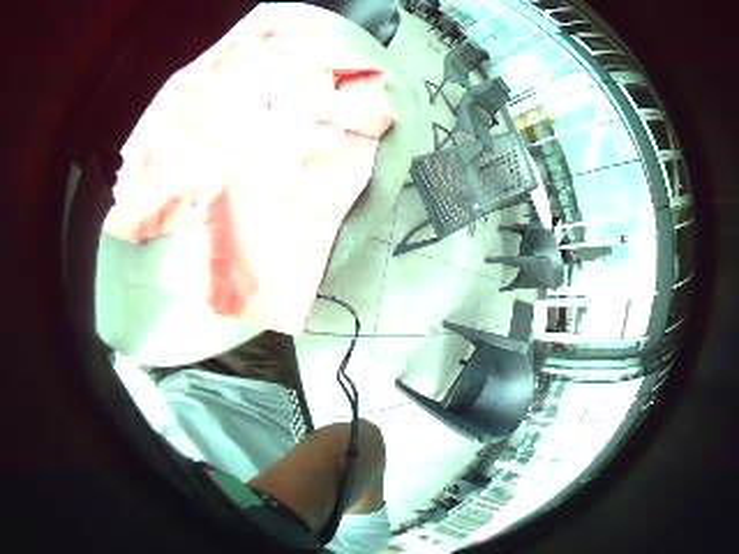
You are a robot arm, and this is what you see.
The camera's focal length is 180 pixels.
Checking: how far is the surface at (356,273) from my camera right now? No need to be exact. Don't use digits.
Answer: One hundred six centimetres.
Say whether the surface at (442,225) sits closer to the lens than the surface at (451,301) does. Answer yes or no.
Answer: Yes.
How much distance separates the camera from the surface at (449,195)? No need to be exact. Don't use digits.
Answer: Eighty-two centimetres.
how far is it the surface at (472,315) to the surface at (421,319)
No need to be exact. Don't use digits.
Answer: Seventy-seven centimetres.
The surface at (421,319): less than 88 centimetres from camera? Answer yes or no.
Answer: No.
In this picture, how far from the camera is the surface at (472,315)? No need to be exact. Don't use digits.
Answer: One hundred sixty-seven centimetres.
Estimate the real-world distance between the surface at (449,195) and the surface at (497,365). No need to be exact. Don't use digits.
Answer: One hundred thirty-four centimetres.
